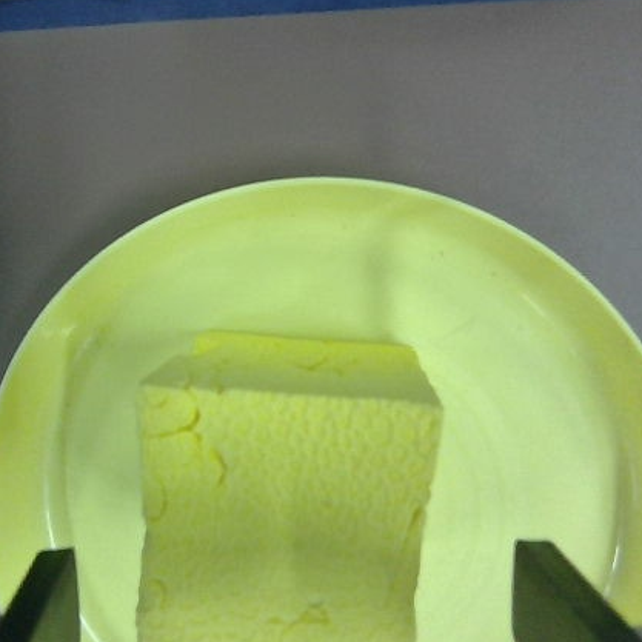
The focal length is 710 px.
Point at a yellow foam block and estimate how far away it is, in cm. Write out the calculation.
Pixel: (290, 448)
Endpoints: (144, 496), (423, 516)
Apparent size = √((423 - 144)² + (516 - 496)²) = 280 px
Real size ≈ 6.3 cm
Depth = focal length · real size / apparent size = 710 · 6.3 / 280 = 16.0 cm
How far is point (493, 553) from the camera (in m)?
0.199
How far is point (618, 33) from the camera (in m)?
0.179
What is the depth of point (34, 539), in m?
0.207
